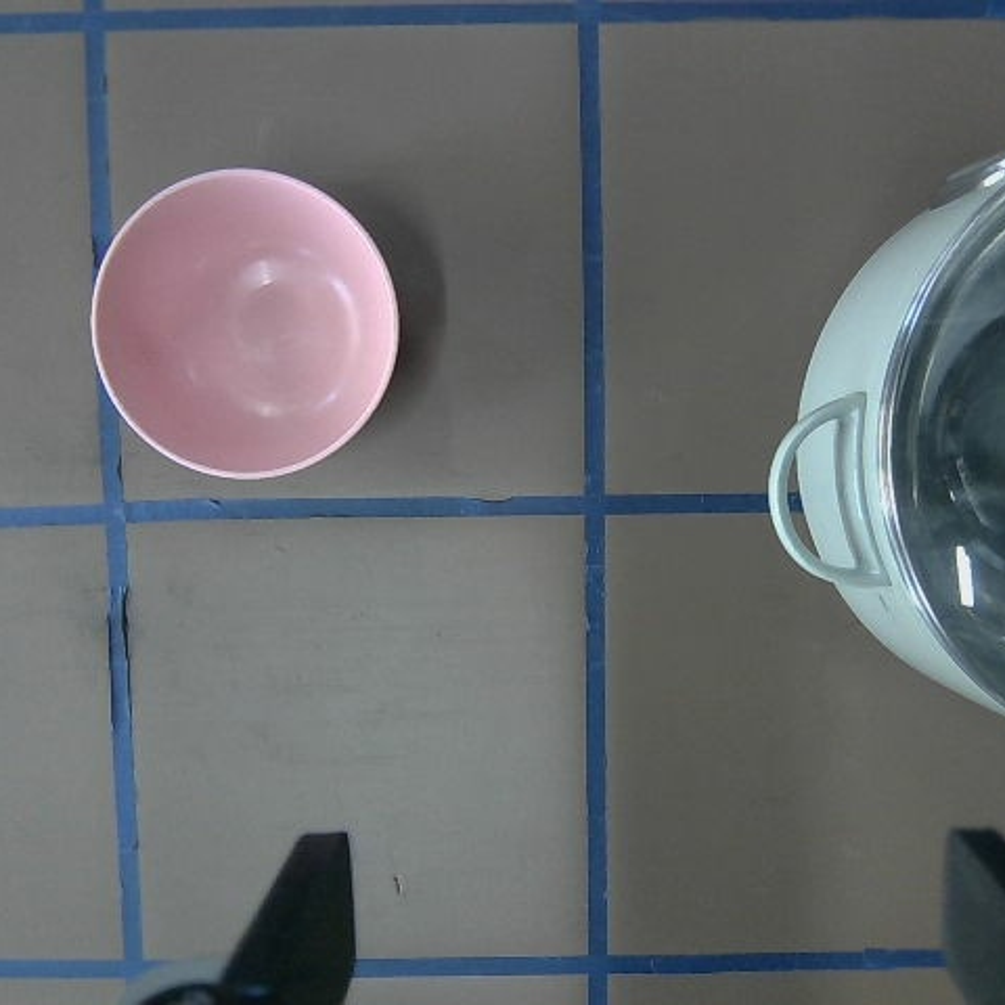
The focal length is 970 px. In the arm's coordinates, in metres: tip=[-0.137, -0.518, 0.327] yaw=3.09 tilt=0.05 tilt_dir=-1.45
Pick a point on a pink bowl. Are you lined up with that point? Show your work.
Pink bowl: at (241, 304)
Where the gripper would land: (597, 583)
Error right in the picture ~ -0.171 m
Error up in the picture ~ 0.138 m
Picture right, in the arm's axes = (cos(yaw), sin(yaw)) = (cos(3.09), sin(3.09)) = (-0.999, 0.052)
Picture up, in the arm's axes = (-sin(yaw), cos(yaw)) = (-0.052, -0.999)
Move = error right * picture right + error up * picture up = -0.171 * (-0.999, 0.052) + 0.138 * (-0.052, -0.999) = (0.164, -0.147) m
Target = tip + move = (-0.137, -0.518) + (0.164, -0.147) = (0.027, -0.665) m
Length of the move = sqrt(0.164**2 + (-0.147)**2) = 0.220 m
Lined up (within 0.02 m)? 0.220 >= 0.02, so no
